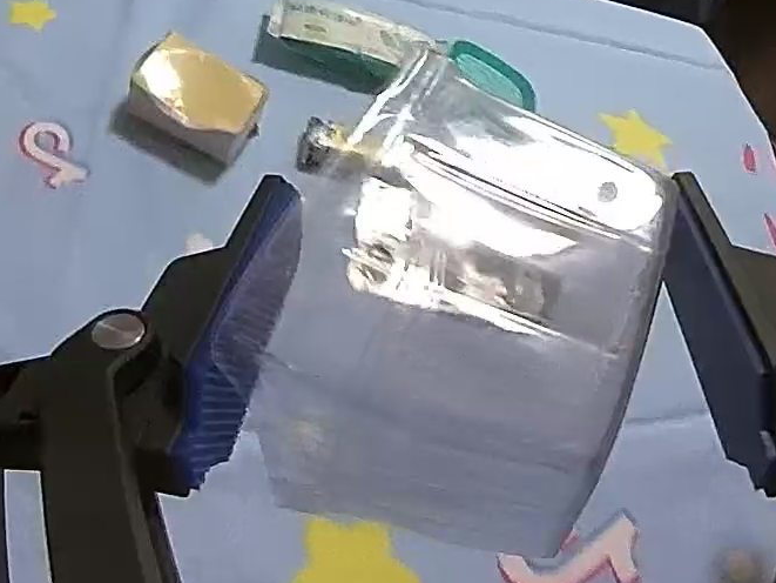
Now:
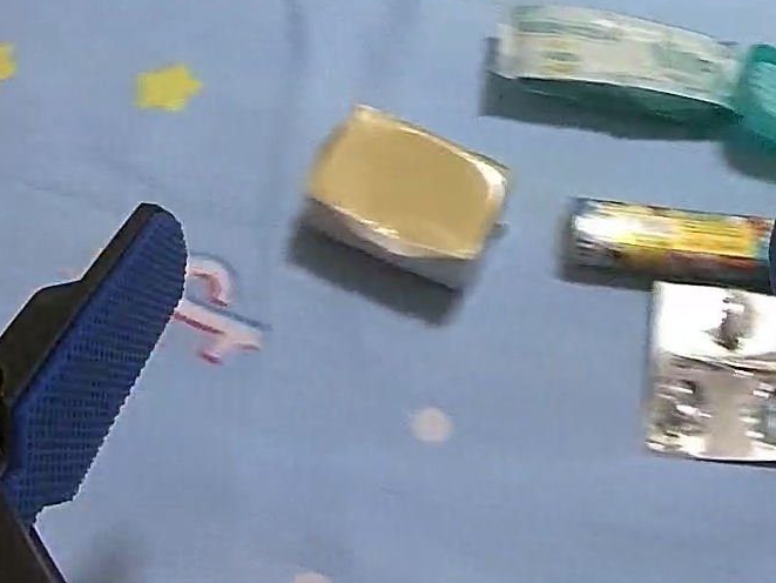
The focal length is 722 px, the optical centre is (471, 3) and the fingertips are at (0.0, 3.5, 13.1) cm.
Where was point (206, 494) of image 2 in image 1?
[38, 273]
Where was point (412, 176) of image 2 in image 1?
[201, 80]
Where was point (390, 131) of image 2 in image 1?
[189, 52]
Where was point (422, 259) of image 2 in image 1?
[202, 131]
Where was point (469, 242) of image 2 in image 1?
[236, 125]
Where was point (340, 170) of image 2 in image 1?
[152, 68]
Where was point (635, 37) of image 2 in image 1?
[371, 24]
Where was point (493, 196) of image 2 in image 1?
[255, 102]
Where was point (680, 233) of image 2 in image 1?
[382, 148]
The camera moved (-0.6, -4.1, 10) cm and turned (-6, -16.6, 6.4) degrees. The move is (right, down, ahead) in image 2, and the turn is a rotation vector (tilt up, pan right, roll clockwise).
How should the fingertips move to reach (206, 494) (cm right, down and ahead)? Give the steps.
Same point in image 1: (38, 273)
Lens distortion: too large to triangulate
Depth ≈ 13.8 cm
Right of the camera ≈ -6.5 cm
Down from the camera ≈ 12.0 cm
From the fingertips = (right, down, depth) - fingertips = (-6.5, 12.0, 13.8) - (0.0, 3.5, 13.1) = (-6.5, 8.5, 0.7) cm
Between the fingers? no
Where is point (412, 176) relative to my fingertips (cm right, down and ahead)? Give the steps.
Same point in image 1: (201, 80)
Lens distortion: small
Corrected for the turn = (201, 80) rotated by (6, 16.6, -6.4) degrees = (428, 18)
Shift in y = 18 - 176 = -158 px
Pixels from centre = 18 - 3 = 15 px
Depth = (focal length × move down - pixels from centre × move ahead) / shift = (722 × (-4.1) - 15 × 10) / (-158) = (-2960.2 - 150) / (-158) = -3110.2 / (-158) = 19.7 cm
Right of the camera = (x - centre x) × depth / focal length = (412 - 471) × 19.7 / 722 = -1.6 cm
Down from the camera = (y - centre y) × depth / focal length = (176 - 3) × 19.7 / 722 = 4.7 cm
From the fingertips = (right, down, depth) - fingertips = (-1.6, 4.7, 19.7) - (0.0, 3.5, 13.1) = (-1.6, 1.2, 6.6) cm
Between the fingers? no
